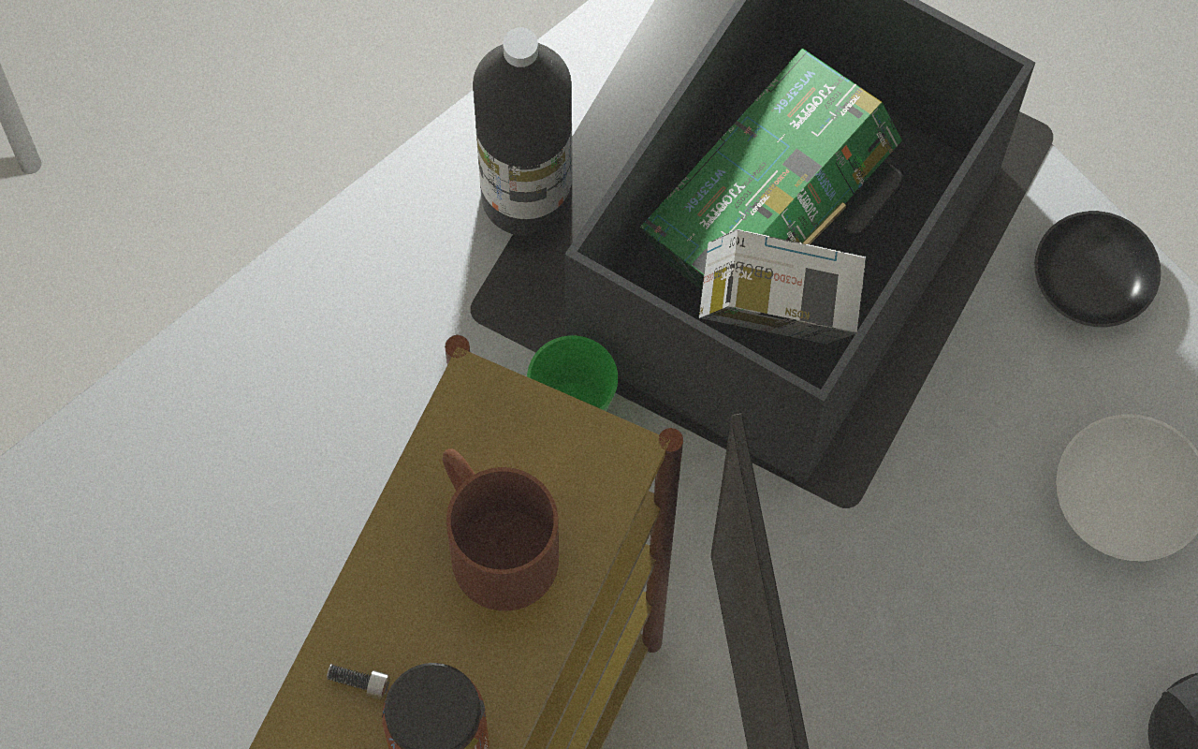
**Question:** Tell me the distance from the viewpoint to the box at pixel (776, 166). [cm]
**Answer:** 250

**Question:** Report the depth value at the bowl at pixel (1097, 269). [cm]
**Answer:** 267

**Question:** At what distance from the camera does the bottle at pixel (524, 134) appear? [cm]
**Answer:** 247

**Question:** Is pixel (430, 501) nearer the camera than pixel (462, 93), or is it the reverse?
**Answer:** pixel (430, 501)

**Question:** Distance, the box at pixel (776, 166) to the bowl at pixel (1097, 269)? [cm]
**Answer:** 37

**Question:** does pixel (893, 161) exceed 660 cm in distance from the camera
**Answer:** No.

